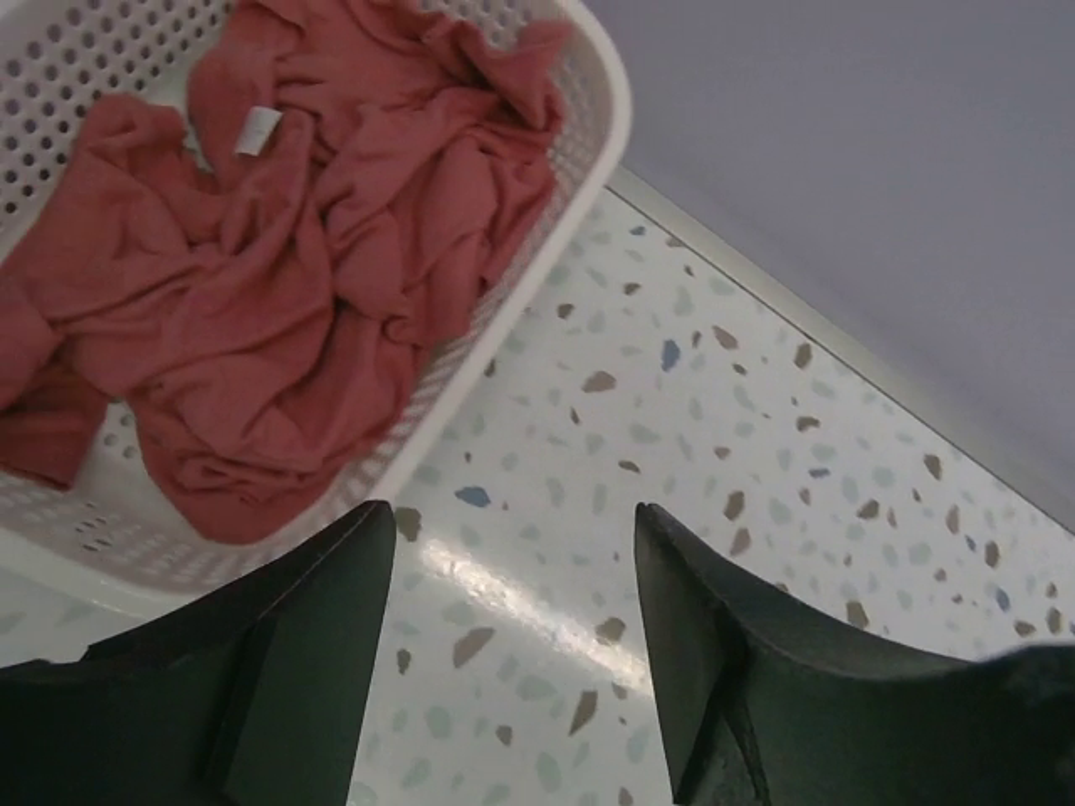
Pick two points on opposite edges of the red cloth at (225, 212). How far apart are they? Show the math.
True span: about 20.0 cm
Edges: (82, 131), (449, 338)
Span in pixels = sqrt((449 - 82)^2 + (338 - 131)^2) = 421 px
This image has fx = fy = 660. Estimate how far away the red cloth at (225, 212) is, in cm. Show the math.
Distance from the camera = focal length * true span / span in pixels = 660 * 20.0 / 421 = 31.4 cm
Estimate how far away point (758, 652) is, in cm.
7.0
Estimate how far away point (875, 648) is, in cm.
7.2
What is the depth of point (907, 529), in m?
0.446
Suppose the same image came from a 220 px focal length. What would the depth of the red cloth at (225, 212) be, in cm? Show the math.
Distance from the camera = focal length * true span / span in pixels = 220 * 20.0 / 421 = 10.5 cm
